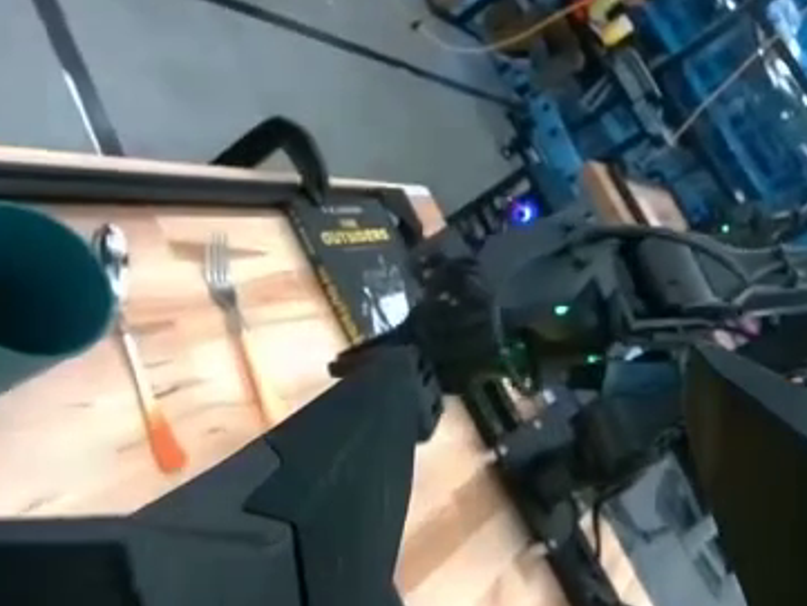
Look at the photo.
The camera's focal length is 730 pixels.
Q1. The cup and the spoon, which one is more close to the robot fingers?
A1. I'd say the cup.

